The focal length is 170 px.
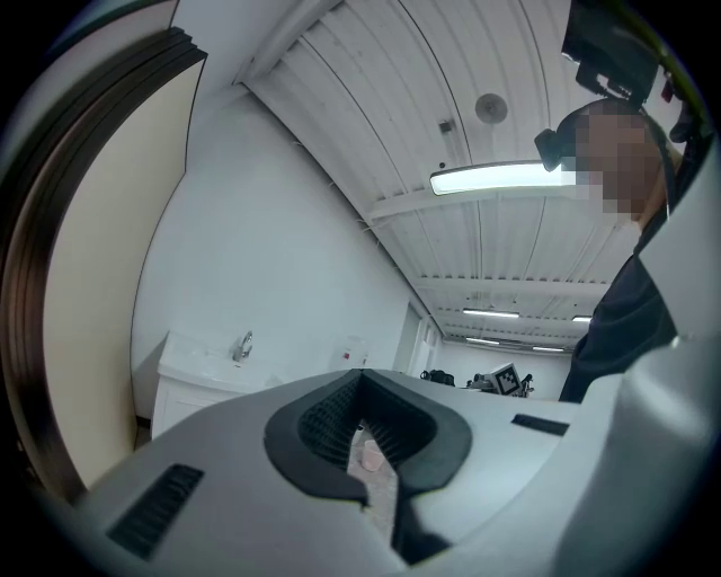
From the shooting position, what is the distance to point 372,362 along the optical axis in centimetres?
265.1

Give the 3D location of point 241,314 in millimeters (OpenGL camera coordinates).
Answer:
(-942, -201, -1169)

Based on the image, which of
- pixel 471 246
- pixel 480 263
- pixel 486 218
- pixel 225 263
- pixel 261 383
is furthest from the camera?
pixel 480 263

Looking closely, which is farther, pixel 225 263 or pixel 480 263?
pixel 480 263

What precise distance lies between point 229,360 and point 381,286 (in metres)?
2.247

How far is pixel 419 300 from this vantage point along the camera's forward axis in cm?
427.2

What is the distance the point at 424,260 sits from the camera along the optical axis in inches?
116.40

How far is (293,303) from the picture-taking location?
60.80 inches

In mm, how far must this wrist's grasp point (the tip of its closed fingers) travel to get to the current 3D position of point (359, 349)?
1734

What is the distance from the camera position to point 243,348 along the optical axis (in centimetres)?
114.4

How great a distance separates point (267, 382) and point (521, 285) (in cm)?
371.4

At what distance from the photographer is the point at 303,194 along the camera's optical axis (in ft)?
5.087

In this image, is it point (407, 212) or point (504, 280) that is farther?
point (504, 280)

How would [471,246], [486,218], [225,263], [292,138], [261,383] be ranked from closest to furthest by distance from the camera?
[261,383] → [225,263] → [292,138] → [486,218] → [471,246]

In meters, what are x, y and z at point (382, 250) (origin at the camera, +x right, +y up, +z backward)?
(0.337, 0.639, -2.762)

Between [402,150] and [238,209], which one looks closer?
[238,209]

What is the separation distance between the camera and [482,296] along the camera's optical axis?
131.17 inches

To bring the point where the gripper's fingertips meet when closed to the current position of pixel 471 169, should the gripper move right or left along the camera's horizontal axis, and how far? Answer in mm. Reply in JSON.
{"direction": "right", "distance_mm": 802}

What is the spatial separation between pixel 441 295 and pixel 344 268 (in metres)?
2.921

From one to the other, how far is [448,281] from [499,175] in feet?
8.061

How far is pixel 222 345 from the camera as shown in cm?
104.3

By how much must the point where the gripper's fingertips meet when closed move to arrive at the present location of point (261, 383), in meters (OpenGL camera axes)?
(-0.647, -0.551, -0.809)

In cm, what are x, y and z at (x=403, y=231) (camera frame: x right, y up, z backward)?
(62.2, 86.3, -243.1)

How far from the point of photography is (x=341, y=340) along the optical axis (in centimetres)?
208.3

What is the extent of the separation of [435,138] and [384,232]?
142.3 cm

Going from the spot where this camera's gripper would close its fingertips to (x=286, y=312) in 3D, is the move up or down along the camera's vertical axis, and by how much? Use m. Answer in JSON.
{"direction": "down", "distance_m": 0.162}

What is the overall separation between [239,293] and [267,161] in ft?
3.888
